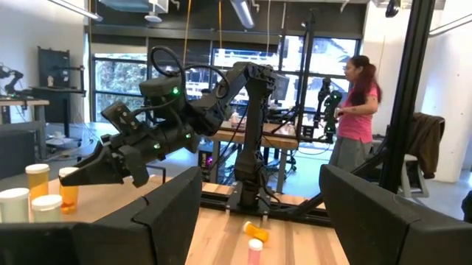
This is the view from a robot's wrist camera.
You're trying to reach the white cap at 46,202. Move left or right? left
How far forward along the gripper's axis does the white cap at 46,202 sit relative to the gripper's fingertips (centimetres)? 12.0 cm
